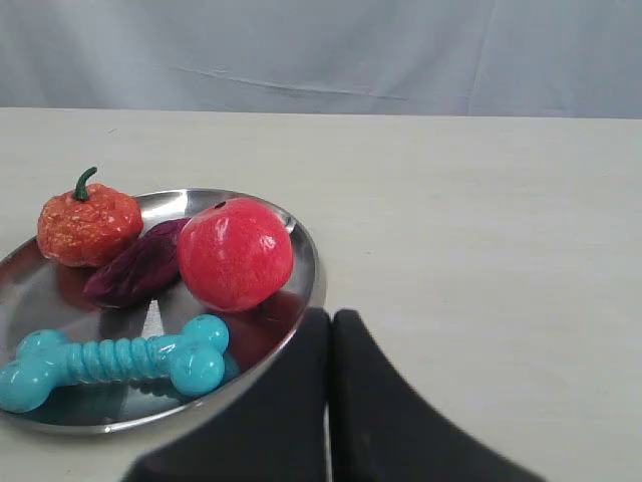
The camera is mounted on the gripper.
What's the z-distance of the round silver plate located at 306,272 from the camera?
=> 40.1 centimetres.
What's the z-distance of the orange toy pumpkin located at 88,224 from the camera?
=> 40.0 centimetres.
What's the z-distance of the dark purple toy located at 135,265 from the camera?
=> 38.0 centimetres.
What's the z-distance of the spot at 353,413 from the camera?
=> 7.3 centimetres.
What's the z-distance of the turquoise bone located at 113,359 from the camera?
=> 31.5 centimetres.
